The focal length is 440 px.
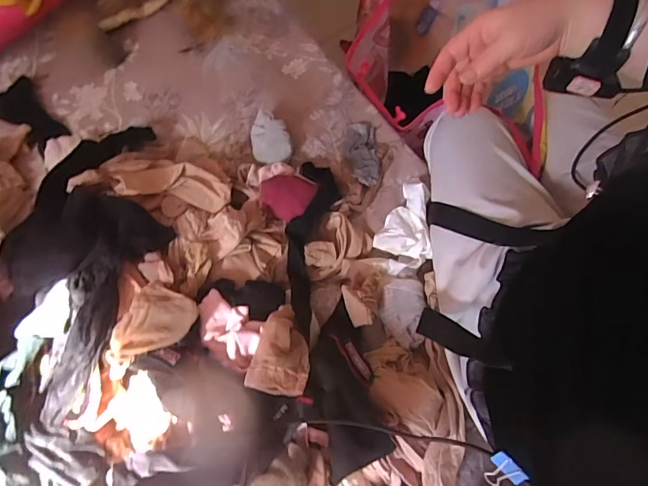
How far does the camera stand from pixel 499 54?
0.39 meters

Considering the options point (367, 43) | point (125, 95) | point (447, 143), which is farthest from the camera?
point (367, 43)

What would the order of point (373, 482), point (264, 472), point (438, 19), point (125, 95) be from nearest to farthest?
point (264, 472) → point (373, 482) → point (125, 95) → point (438, 19)

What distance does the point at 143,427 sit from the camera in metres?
0.48

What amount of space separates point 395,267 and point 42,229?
0.44 meters

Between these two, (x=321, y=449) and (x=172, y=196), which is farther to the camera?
(x=172, y=196)

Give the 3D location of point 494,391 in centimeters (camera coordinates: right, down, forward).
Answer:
(17.2, 15.0, 43.6)

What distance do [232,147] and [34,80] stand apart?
329mm

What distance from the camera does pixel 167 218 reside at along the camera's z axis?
56.5cm

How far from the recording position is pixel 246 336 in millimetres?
481

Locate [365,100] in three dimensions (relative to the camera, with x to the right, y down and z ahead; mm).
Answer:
(69, -232, 712)

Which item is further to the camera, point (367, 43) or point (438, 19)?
point (438, 19)

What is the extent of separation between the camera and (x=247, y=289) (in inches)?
20.73

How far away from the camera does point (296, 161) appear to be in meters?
0.66

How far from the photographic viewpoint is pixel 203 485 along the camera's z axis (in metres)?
0.44

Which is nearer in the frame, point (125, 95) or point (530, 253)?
point (530, 253)

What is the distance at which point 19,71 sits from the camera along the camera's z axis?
0.71 m

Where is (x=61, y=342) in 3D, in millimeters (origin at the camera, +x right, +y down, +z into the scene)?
(-282, 107, 483)

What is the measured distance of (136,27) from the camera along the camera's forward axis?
0.72 meters

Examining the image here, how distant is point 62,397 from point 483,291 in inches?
18.09

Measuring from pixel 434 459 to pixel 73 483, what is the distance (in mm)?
375

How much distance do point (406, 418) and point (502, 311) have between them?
161 millimetres

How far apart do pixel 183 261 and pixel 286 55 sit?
40.6cm
